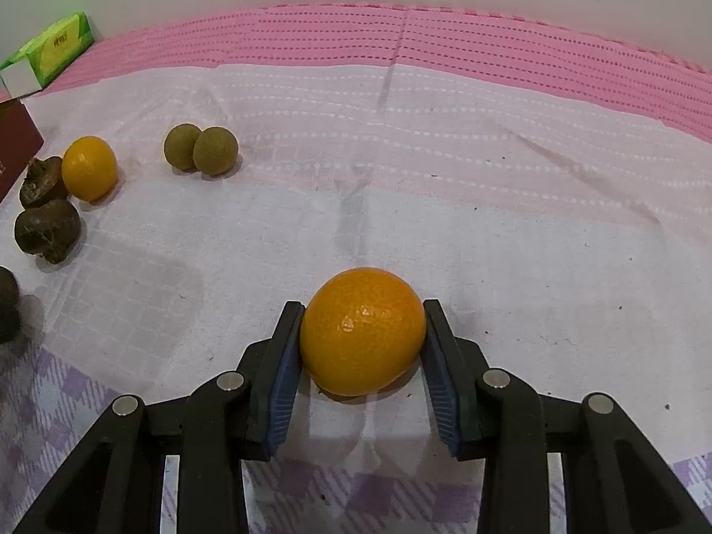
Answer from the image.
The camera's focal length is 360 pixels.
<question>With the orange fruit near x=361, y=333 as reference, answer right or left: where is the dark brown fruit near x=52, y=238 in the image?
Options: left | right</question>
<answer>left</answer>
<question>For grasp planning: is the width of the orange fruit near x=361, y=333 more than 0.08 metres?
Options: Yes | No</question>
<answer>No</answer>
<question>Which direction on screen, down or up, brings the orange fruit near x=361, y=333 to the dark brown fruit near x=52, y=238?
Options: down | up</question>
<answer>up</answer>
